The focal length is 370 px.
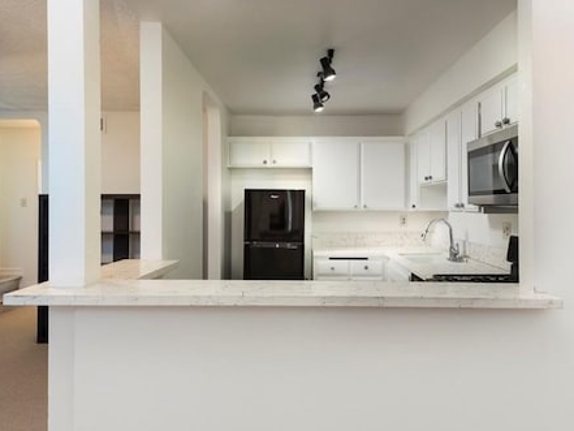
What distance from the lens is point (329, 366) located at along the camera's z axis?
1.44m

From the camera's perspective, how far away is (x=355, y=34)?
2.30 metres

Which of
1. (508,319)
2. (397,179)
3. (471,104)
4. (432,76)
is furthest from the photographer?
(397,179)

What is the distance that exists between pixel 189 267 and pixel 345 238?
95.9 inches

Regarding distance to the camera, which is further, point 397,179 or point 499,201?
point 397,179

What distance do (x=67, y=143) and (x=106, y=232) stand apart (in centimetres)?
342

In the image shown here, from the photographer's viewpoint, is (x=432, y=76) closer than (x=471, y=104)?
No

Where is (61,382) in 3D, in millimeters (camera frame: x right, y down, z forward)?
(-856, 634, 1491)

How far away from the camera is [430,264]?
3.00 meters

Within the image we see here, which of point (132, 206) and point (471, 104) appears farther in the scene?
point (132, 206)

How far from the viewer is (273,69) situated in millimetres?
3016

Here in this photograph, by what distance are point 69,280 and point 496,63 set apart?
8.18 feet

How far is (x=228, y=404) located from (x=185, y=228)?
1434mm

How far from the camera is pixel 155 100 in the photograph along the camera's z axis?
2175mm

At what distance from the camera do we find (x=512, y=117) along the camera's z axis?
2.10 m

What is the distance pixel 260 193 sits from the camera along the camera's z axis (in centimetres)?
413

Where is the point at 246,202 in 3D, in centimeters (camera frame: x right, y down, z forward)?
(-44, -15, 414)

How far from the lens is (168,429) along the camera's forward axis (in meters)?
1.48

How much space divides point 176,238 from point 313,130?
279 cm

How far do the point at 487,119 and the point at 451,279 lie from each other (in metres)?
1.08

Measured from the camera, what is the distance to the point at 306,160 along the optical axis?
448 centimetres

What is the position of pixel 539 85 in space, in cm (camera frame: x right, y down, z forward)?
(98, -51, 139)

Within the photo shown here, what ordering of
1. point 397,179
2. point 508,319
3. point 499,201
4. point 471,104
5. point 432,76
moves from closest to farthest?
point 508,319 < point 499,201 < point 471,104 < point 432,76 < point 397,179
